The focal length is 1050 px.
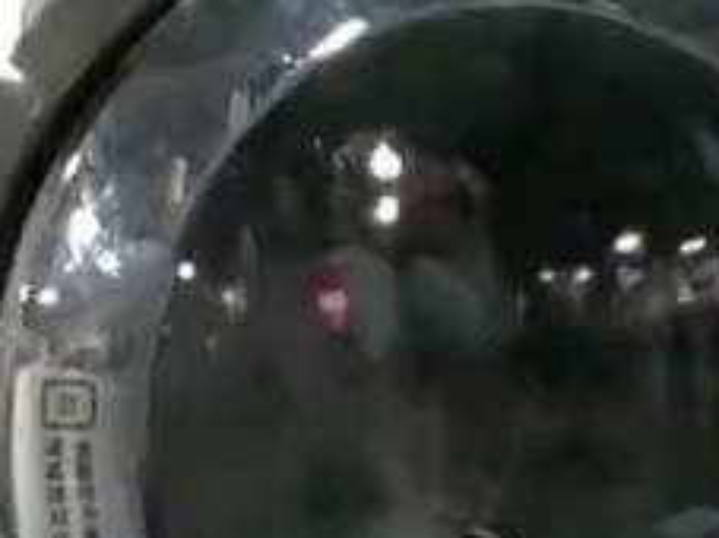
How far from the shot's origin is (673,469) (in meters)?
0.61

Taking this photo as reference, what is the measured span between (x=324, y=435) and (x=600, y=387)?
0.16m

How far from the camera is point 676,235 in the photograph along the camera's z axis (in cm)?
60.8

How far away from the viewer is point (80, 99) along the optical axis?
1.695 ft

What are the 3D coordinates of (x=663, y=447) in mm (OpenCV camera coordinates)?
(167, 101, 614)

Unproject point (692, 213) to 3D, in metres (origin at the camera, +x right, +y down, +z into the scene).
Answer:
(0.178, -0.029, 0.606)

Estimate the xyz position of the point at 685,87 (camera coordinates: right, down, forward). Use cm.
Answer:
(16.7, -9.4, 58.2)

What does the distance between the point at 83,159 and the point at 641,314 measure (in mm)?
320

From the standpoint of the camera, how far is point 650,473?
0.61m

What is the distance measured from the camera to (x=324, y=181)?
1.854ft

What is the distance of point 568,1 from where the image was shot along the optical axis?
56.4 cm

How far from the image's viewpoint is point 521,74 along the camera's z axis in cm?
57.6

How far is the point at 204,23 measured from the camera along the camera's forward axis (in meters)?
0.52

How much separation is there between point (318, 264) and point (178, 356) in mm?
91

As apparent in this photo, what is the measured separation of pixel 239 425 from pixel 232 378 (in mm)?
25

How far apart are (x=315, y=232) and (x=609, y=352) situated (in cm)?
18.2

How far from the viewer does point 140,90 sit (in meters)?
0.51
